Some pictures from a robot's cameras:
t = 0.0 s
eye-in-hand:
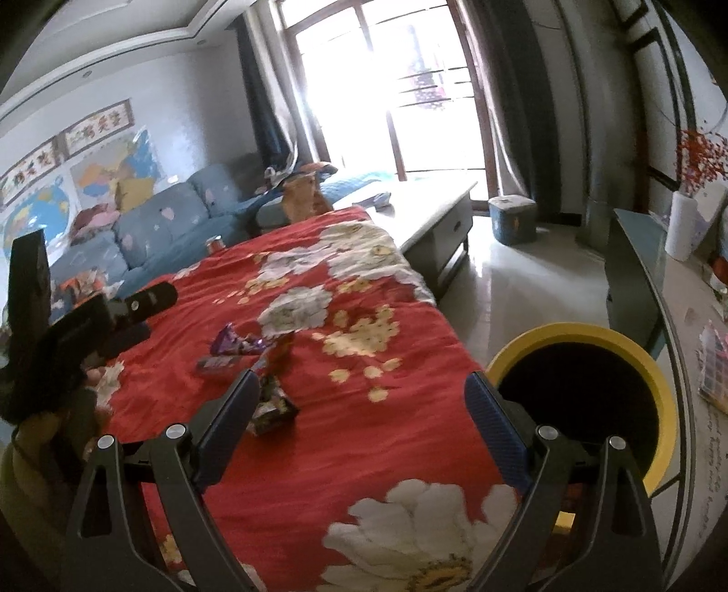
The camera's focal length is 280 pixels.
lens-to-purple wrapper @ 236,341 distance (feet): 1.0
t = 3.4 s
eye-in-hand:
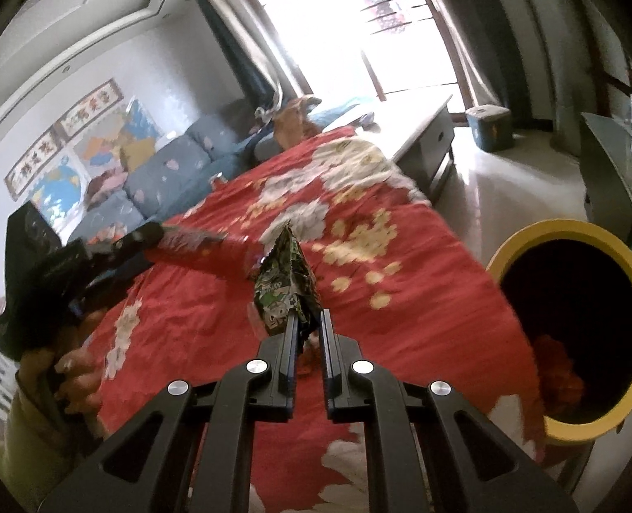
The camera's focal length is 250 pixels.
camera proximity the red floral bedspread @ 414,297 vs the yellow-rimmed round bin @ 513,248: red floral bedspread
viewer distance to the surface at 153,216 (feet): 6.6
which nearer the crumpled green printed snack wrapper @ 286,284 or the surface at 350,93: crumpled green printed snack wrapper @ 286,284
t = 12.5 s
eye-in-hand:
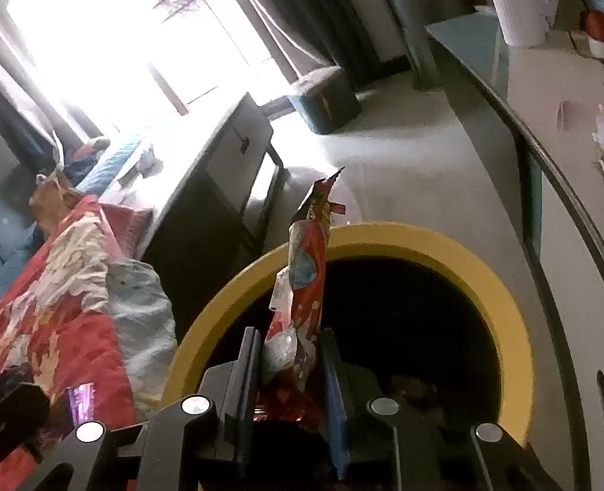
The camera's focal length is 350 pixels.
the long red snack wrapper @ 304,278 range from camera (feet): 0.4
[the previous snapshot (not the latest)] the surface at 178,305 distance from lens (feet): 1.2
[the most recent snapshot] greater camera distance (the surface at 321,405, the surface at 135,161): surface at 135,161
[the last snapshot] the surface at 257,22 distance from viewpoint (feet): 5.8
